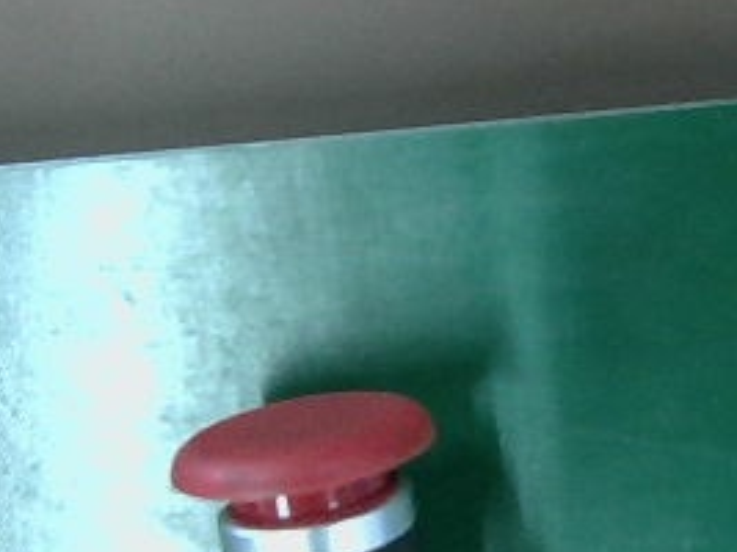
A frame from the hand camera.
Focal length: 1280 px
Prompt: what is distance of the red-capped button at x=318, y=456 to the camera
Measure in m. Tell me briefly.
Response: The camera sees the red-capped button at x=318, y=456 at a depth of 0.188 m.

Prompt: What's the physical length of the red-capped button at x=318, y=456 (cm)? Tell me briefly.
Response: Physically, the red-capped button at x=318, y=456 is about 3.9 cm in length.

